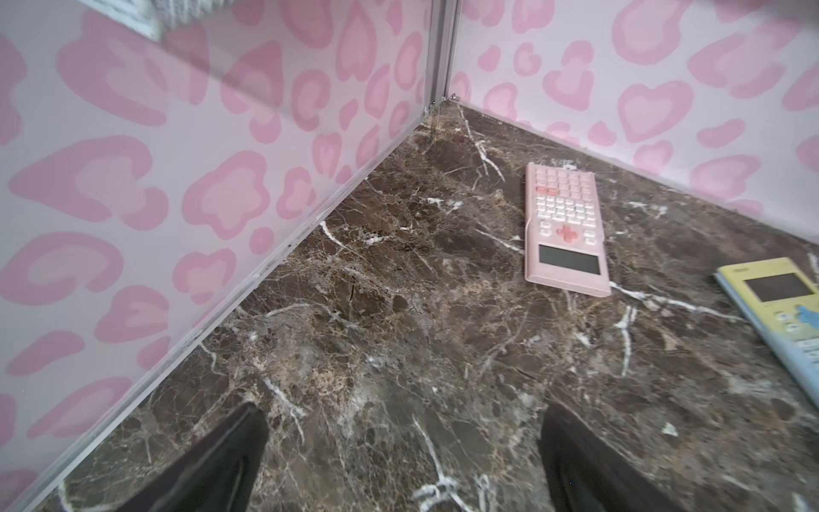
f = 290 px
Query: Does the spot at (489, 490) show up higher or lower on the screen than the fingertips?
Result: lower
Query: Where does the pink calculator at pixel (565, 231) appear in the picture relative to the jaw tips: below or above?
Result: above
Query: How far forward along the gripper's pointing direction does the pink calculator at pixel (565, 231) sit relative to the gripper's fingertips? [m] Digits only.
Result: 0.227
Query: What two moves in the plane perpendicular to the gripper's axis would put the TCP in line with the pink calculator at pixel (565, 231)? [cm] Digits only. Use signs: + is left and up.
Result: (-17.8, -3.2)
